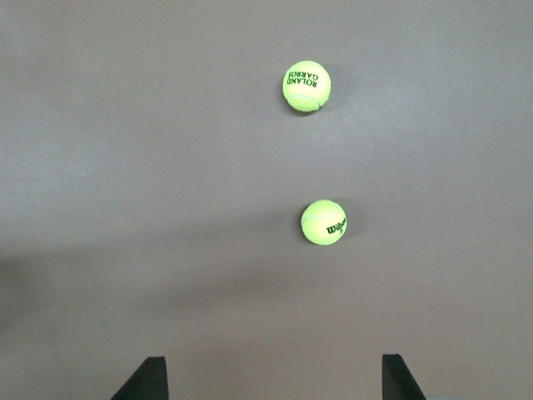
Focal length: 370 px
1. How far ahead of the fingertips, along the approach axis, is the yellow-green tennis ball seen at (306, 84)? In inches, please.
13.9in ahead.
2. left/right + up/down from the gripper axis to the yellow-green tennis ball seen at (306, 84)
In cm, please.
It's 2.4cm right and 21.3cm up.
